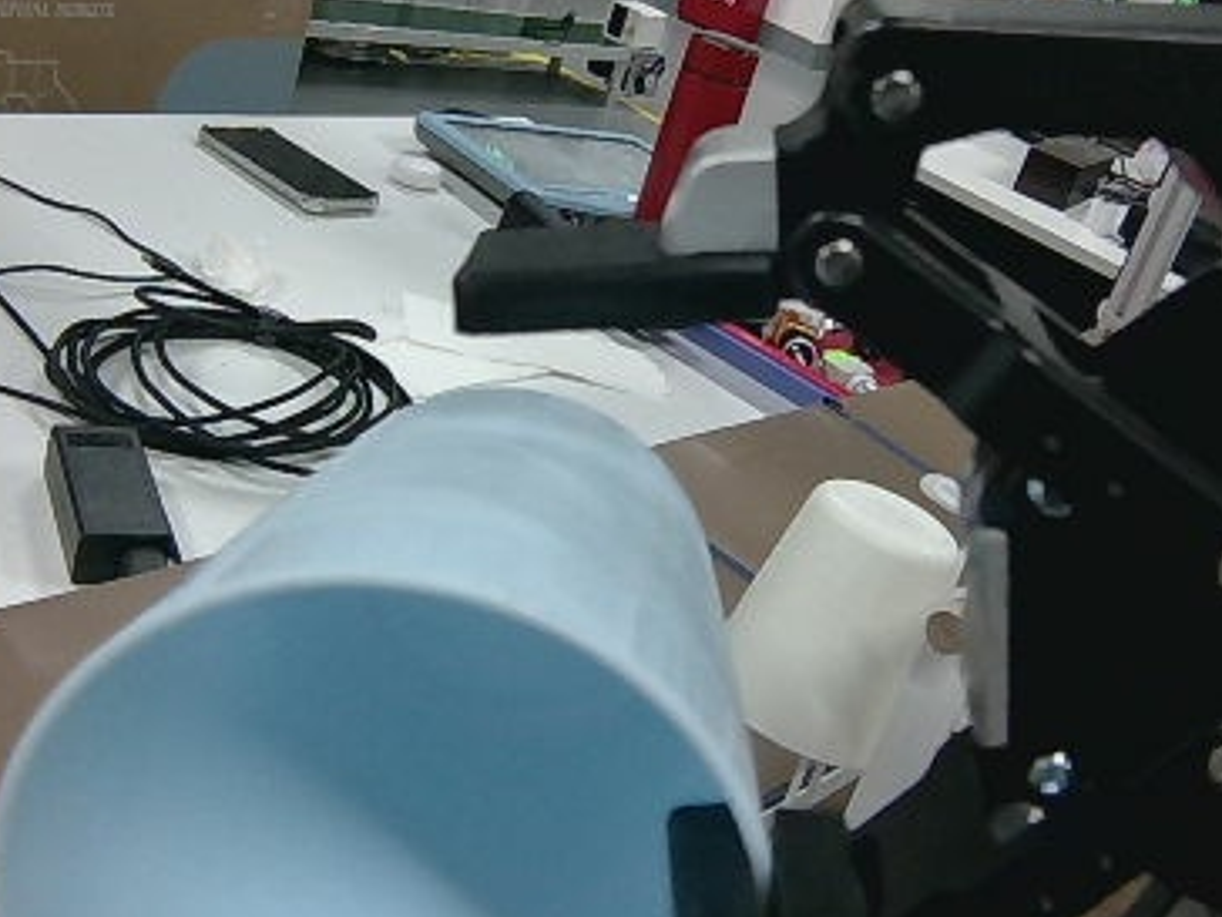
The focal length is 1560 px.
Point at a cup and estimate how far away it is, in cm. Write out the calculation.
Position in the image: (827, 626)
Endpoints: (775, 739), (896, 495)
Span in pixels = √((896 - 775)² + (739 - 495)²) = 272 px
Real span ≈ 9.7 cm
Distance = focal length · real span / span in pixels = 1560 · 9.7 / 272 = 55.6 cm
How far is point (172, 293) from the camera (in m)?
1.047
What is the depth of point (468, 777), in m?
0.208
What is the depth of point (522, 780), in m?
0.210
